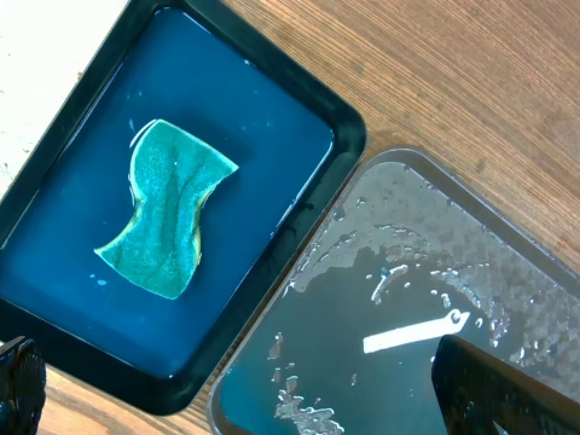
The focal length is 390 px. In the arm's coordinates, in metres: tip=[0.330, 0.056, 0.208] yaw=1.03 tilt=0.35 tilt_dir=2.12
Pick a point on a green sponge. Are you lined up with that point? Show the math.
Green sponge: pixel (168, 207)
Spot straight below the gripper: (192, 227)
Error right in the image ≈ -0.016 m
Error up in the image ≈ 0.015 m
Image right, in the arm's axes = (cos(yaw), sin(yaw)) = (cos(1.03), sin(1.03)) = (0.515, 0.857)
Image up, in the arm's axes = (-sin(yaw), cos(yaw)) = (-0.857, 0.515)
Move = error right × image right + error up × image up = -0.016 × (0.515, 0.857) + 0.015 × (-0.857, 0.515) = (-0.021, -0.006) m
Target = tip + move = (0.330, 0.056) + (-0.021, -0.006) = (0.309, 0.050) m
Distance to move = √((-0.021)² + (-0.006)²) = 0.022 m
Lined up (within 0.02 m)? 0.022 ≥ 0.02, so no
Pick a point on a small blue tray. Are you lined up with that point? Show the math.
Small blue tray: pixel (10, 301)
Spot straight below the gripper: (192, 227)
Error right in the image ≈ -0.135 m
Error up in the image ≈ -0.059 m
Image right, in the arm's axes = (cos(yaw), sin(yaw)) = (cos(1.03), sin(1.03)) = (0.515, 0.857)
Image up, in the arm's axes = (-sin(yaw), cos(yaw)) = (-0.857, 0.515)
Move = error right × image right + error up × image up = -0.135 × (0.515, 0.857) + (-0.059) × (-0.857, 0.515) = (-0.019, -0.146) m
Target = tip + move = (0.330, 0.056) + (-0.019, -0.146) = (0.311, -0.090) m
Distance to move = √((-0.019)² + (-0.146)²) = 0.147 m
Lined up (within 0.02 m)? 0.147 ≥ 0.02, so no
